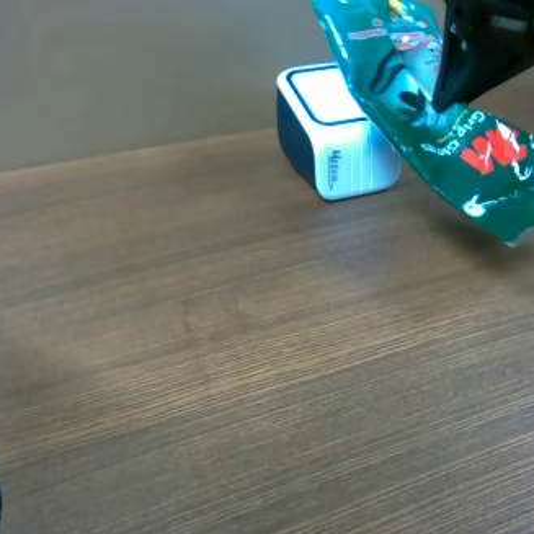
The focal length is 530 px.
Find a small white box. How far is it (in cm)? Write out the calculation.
Location: (340, 152)
Opposite edges: (283, 72), (368, 192)
Span in the image = sqrt((368 - 283)**2 + (192 - 72)**2) = 147 px
Physical span ~ 13.9 cm
Distance = focal length * physical span / span in the image = 530 * 13.9 / 147 = 50.1 cm
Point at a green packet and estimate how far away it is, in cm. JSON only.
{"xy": [518, 186], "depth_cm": 36.5}
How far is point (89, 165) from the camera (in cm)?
55.4
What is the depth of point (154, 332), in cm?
35.2
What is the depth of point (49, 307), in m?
0.37
